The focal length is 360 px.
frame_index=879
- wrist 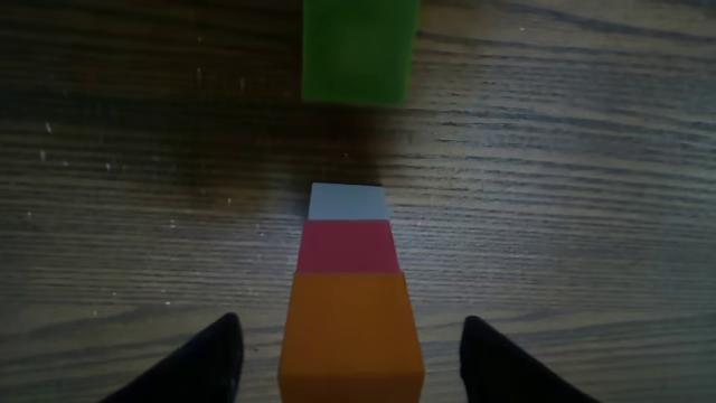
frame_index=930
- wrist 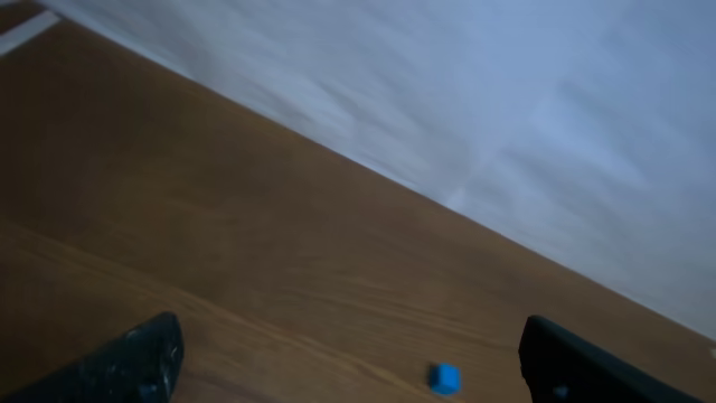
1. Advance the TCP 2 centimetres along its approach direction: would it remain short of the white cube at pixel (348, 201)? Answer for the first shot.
Yes
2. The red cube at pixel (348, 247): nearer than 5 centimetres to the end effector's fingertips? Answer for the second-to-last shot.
Yes
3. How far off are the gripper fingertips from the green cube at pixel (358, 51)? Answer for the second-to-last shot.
About 7 centimetres
